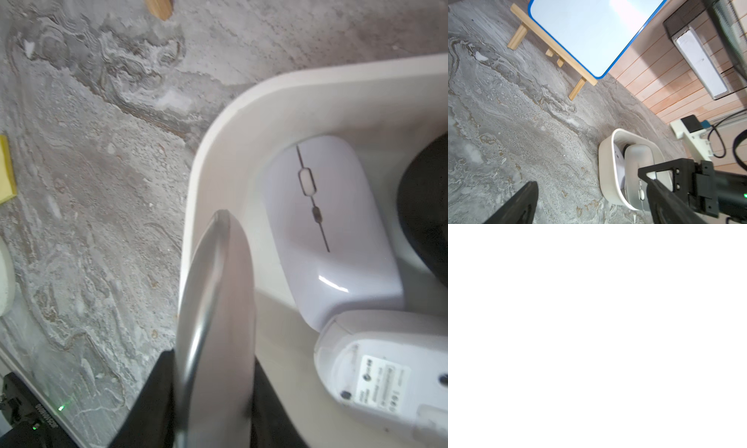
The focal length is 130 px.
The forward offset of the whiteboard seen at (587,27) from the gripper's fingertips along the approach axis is 26.2 cm.
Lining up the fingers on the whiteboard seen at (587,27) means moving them 1.1 cm left and 11.3 cm up.
